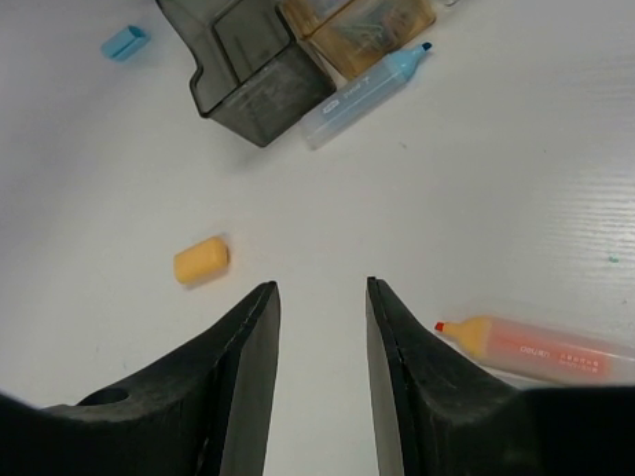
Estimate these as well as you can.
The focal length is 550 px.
**Question:** What's the left-right separation from the fingertips to the orange-pink highlighter at (546, 351), in centimetres?
**Answer:** 11 to the right

**Question:** Is the blue highlighter at (370, 96) leftwards compared to the claw? (yes/no)
**Answer:** No

**Question:** how far left or right do the fingers have to go to be in line with the orange cap at (201, 262)
(Unit: centimetres)
**Answer:** 9 to the left

**Question:** Check whether the dark grey box at (234, 47) lies right of the TCP. (yes/no)
**Answer:** No

**Question:** how far do the fingers have to go forward to get to the blue highlighter at (370, 96)
(Unit: centimetres) Just the number.
**Answer:** 21

